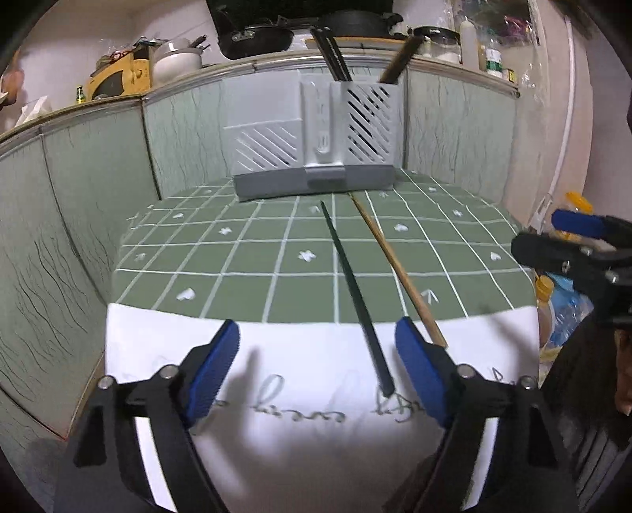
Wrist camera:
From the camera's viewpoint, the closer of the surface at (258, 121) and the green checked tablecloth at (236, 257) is the green checked tablecloth at (236, 257).
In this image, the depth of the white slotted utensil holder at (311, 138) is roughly 29.8 cm.
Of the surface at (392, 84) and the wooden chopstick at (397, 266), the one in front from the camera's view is the wooden chopstick at (397, 266).
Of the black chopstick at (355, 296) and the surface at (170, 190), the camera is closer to the black chopstick at (355, 296).
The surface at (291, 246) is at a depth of 22.8 cm.
